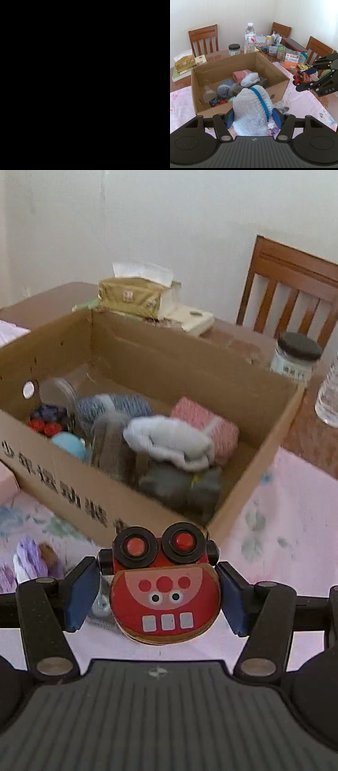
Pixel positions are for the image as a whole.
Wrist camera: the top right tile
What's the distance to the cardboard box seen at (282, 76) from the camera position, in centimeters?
31.4 cm
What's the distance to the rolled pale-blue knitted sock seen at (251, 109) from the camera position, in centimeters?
13.1 cm
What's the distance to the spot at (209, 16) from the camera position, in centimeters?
89.5 cm
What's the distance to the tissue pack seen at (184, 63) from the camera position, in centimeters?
42.3 cm
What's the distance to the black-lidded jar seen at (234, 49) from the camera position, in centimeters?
53.7 cm
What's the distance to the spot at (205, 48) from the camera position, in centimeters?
111.2 cm
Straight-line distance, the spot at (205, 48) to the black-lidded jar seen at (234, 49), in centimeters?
83.0 cm
